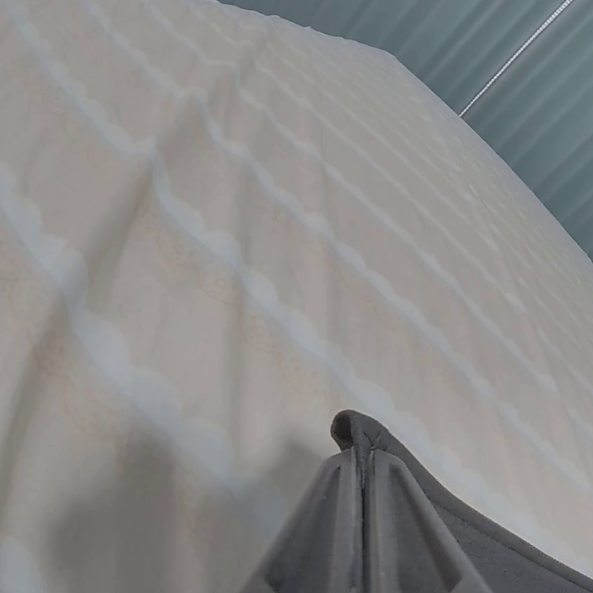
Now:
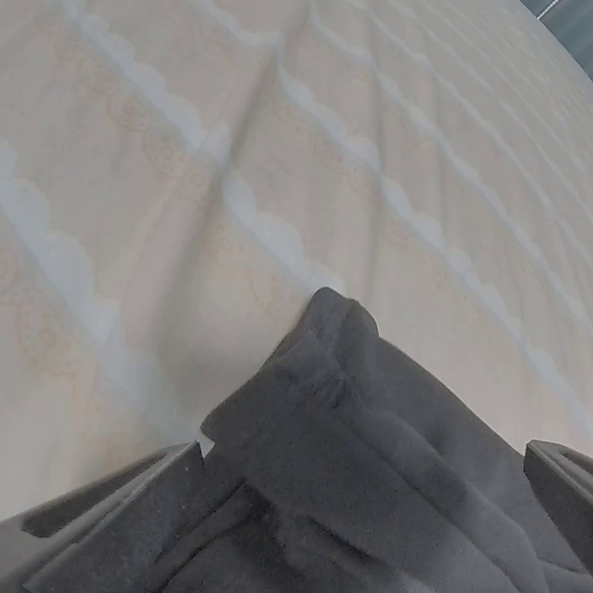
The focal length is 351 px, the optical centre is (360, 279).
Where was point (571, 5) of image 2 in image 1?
[494, 97]
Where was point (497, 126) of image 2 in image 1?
[419, 294]
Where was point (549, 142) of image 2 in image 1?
[483, 286]
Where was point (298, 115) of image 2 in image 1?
[103, 398]
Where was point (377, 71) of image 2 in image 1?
[247, 264]
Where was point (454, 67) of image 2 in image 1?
[364, 218]
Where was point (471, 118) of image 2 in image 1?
[384, 298]
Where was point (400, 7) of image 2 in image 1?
[299, 138]
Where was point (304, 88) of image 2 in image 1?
[119, 337]
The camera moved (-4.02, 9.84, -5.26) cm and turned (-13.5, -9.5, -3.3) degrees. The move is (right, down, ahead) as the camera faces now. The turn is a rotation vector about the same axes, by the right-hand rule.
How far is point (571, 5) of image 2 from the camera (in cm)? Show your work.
Match in image 1: (494, 97)
Lens distortion: too large to triangulate
Depth ~ 96.7 cm
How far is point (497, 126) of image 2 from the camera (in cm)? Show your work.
Match in image 1: (419, 294)
Lens distortion: too large to triangulate
Depth ~ 29.9 cm
